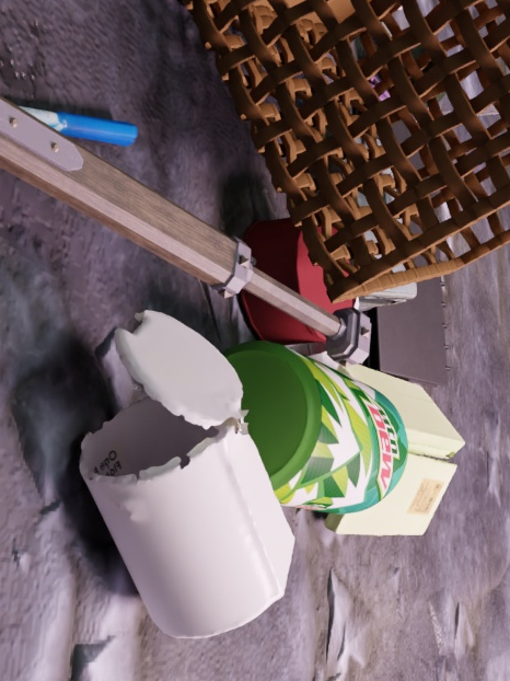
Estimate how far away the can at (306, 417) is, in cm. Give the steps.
Opposite edges: (247, 427), (405, 427)
True size ~ 9.1 cm
Size in the image = 405 - 247 = 158 px
Focal length ~ 1000 px
Depth = focal length * true size / size in the image = 1000 * 9.1 / 158 = 57.6 cm
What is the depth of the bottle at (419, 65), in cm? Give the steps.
Opposite edges: (422, 46), (382, 101)
True size ~ 6.2 cm
Size in the image = sqrt((422 - 382)**2 + (101 - 46)**2) = 68 px
Depth = focal length * true size / size in the image = 1000 * 6.2 / 68 = 91.2 cm
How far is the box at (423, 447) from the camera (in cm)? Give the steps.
Opposite edges: (378, 370), (378, 536)
True size ~ 12.4 cm
Size in the image = 536 - 370 = 166 px
Depth = focal length * true size / size in the image = 1000 * 12.4 / 166 = 74.7 cm
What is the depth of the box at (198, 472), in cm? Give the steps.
Opposite edges: (138, 315), (243, 625)
True size ~ 14.9 cm
Size in the image = sqrt((243 - 138)**2 + (625 - 315)**2) = 327 px
Depth = focal length * true size / size in the image = 1000 * 14.9 / 327 = 45.6 cm
